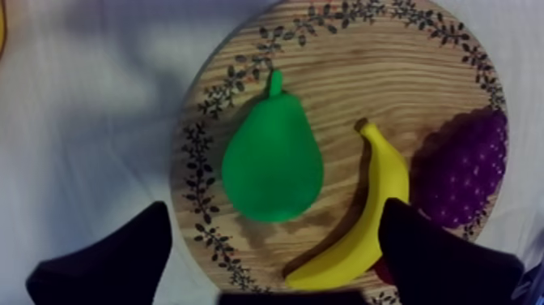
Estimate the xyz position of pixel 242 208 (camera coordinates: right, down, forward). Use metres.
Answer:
(-0.020, 0.037, 0.214)

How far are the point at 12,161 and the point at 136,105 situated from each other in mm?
147

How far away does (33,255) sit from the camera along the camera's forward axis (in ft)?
0.82

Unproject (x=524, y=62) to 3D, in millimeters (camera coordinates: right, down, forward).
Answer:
(276, -100, 247)

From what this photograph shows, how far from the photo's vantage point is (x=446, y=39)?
0.22 m

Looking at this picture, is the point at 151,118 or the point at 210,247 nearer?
the point at 151,118

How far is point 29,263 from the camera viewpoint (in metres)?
0.25

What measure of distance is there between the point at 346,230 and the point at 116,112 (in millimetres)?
224

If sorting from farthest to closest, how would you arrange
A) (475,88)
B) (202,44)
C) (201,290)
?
(201,290) → (475,88) → (202,44)

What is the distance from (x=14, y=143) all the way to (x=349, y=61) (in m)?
0.30

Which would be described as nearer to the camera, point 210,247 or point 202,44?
point 202,44

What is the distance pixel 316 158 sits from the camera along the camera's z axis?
20.4 centimetres

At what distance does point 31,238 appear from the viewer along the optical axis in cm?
24.5

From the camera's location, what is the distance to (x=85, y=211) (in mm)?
244

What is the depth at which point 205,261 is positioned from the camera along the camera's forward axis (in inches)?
10.35

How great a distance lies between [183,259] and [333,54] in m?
0.22

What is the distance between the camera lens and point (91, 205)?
0.24 meters

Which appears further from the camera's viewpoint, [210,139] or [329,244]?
[329,244]

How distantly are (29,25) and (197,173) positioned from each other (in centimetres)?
19.9

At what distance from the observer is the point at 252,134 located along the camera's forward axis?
20.1 centimetres

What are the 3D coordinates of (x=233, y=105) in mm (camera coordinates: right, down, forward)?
(-27, -36, 225)

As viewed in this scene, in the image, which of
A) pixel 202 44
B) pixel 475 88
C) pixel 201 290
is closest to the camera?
pixel 202 44

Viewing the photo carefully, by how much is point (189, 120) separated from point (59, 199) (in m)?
0.15
